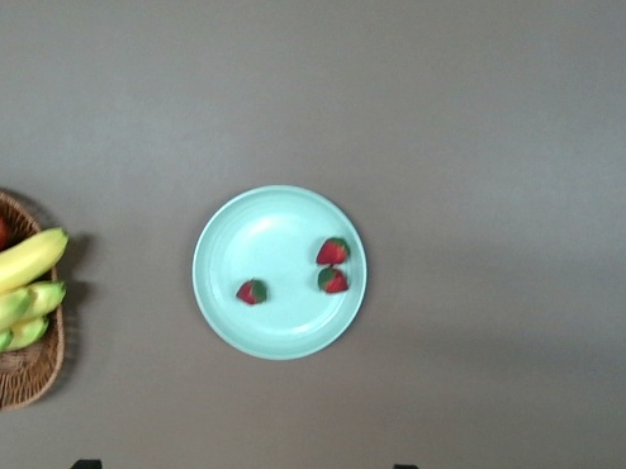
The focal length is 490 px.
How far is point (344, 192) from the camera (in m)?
0.558
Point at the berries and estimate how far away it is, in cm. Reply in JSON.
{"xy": [252, 293], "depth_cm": 55.6}
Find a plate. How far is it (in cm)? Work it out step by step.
Location: (275, 327)
Edges: (191, 272), (368, 272)
Size in pixels = 368 - 191 = 177 px
Physical size ~ 20.0 cm
Depth = focal length * physical size / size in pixels = 490 * 20.0 / 177 = 55.4 cm
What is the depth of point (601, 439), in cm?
60.4
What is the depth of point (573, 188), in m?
0.541
